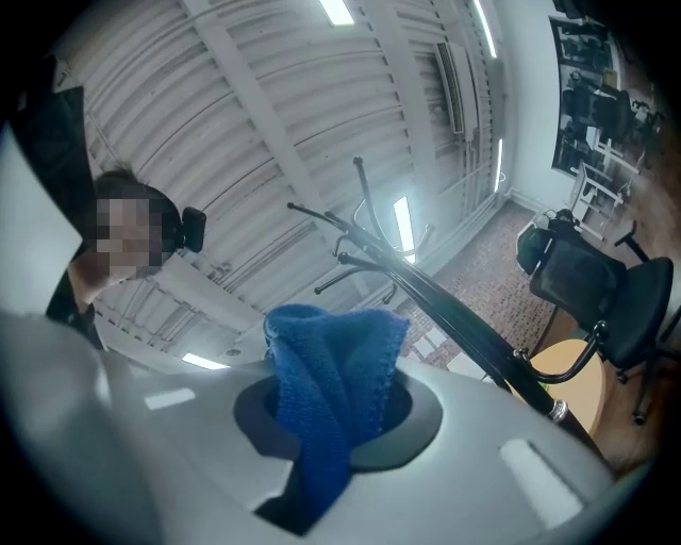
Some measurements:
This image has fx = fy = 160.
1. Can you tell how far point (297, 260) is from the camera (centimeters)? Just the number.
212.4
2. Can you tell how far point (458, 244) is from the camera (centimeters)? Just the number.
320.9
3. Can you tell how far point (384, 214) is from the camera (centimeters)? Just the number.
238.0
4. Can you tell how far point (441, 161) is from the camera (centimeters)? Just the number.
223.9
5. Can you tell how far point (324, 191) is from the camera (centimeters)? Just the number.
176.5
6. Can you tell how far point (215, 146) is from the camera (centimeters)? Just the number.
100.9
